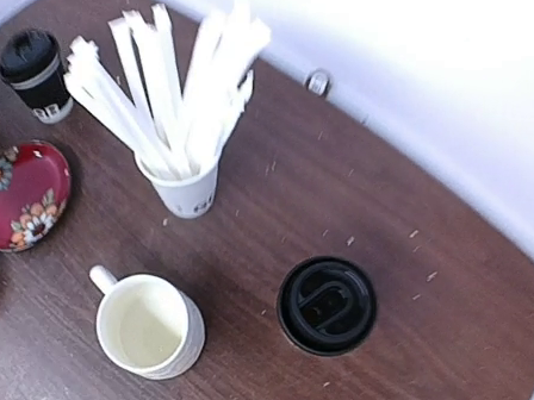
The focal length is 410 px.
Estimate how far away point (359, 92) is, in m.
0.561
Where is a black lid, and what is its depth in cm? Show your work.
Location: (328, 299)
Endpoints: (278, 306), (376, 306)
Apparent size = 376 - 278 = 98 px
Actual size ~ 8.5 cm
Distance from the camera = focal length * actual size / apparent size = 410 * 8.5 / 98 = 35.6 cm
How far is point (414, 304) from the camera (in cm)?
47.5
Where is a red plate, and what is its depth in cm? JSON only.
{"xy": [25, 185], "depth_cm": 45.0}
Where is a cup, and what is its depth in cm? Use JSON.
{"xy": [150, 325], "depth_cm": 39.4}
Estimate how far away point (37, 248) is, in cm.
43.4
